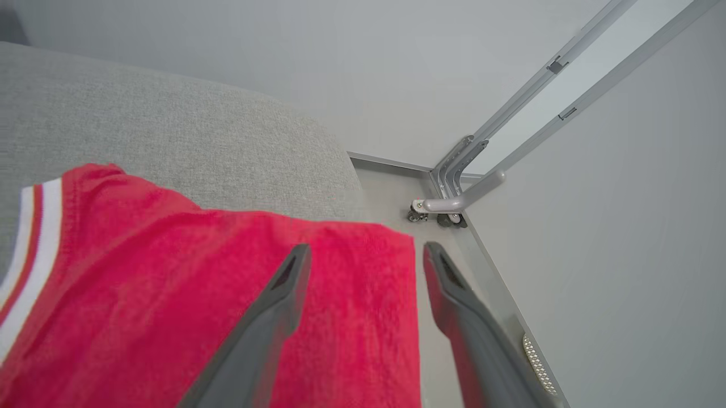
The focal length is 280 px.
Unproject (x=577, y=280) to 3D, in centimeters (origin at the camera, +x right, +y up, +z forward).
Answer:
(43.7, -15.7, 55.7)

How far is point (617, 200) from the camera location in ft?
1.693

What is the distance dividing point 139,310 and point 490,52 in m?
0.677

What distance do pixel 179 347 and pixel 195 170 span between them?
0.384ft

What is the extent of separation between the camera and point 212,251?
0.479ft

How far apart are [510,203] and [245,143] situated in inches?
26.24

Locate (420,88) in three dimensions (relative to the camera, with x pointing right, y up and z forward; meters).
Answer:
(0.124, 0.251, 0.607)

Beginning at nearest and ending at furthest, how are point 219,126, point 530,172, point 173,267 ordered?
point 173,267 < point 219,126 < point 530,172

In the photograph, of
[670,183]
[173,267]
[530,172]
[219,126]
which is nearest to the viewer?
[173,267]

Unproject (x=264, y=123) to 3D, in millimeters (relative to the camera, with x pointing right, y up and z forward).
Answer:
(-88, 72, 249)

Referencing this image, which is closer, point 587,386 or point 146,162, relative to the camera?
point 146,162

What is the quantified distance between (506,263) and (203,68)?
777mm

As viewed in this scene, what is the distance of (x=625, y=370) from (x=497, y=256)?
0.318 meters

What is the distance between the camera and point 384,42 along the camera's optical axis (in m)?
0.505

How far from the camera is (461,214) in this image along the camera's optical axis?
2.736 feet

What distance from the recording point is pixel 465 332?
70 millimetres

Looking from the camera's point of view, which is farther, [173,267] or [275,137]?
[275,137]

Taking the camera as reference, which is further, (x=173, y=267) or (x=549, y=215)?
(x=549, y=215)

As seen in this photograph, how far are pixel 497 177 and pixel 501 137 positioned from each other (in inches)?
5.64

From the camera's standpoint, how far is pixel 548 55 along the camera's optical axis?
60.5 centimetres

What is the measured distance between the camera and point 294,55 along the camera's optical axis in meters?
0.496

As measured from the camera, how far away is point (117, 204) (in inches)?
5.59

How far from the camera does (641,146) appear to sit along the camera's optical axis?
1.607 ft
